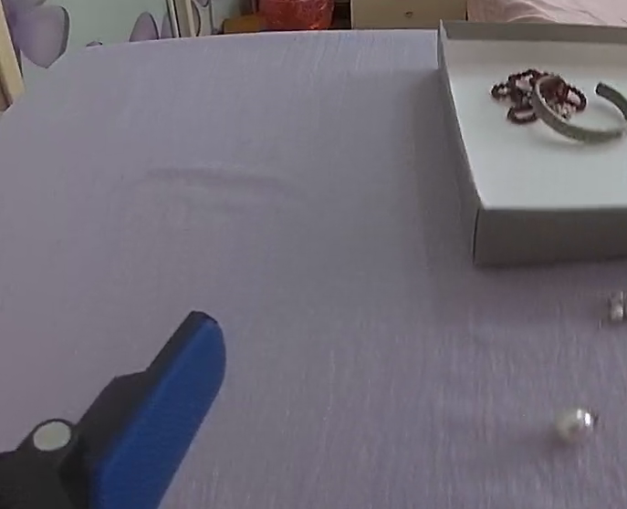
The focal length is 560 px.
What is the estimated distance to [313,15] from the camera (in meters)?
1.807

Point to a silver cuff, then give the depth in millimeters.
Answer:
[586, 118], 315 millimeters

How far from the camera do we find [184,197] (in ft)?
0.991

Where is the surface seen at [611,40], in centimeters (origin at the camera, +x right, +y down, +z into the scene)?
(21.7, -15.7, 34.9)

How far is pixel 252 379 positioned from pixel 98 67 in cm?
34.5

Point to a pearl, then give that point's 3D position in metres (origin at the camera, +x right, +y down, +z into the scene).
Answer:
(572,425), at (0.086, 0.063, 0.174)

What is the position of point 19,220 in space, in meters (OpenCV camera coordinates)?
(-0.178, -0.013, 0.304)

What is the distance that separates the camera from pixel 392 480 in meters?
0.180

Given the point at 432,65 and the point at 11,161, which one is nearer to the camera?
the point at 11,161

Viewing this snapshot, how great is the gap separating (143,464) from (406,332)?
15.3 centimetres

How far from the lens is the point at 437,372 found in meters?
0.207

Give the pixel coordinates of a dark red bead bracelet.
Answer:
[527,99]

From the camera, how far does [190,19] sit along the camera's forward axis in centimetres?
145.8

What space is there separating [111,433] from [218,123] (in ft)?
0.964

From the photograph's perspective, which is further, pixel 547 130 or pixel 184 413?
pixel 547 130

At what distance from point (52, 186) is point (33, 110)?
11.9 cm

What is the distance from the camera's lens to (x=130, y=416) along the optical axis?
0.086 metres

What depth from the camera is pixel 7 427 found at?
0.207 metres

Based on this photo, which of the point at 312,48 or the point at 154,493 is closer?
the point at 154,493

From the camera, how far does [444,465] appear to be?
0.181 metres
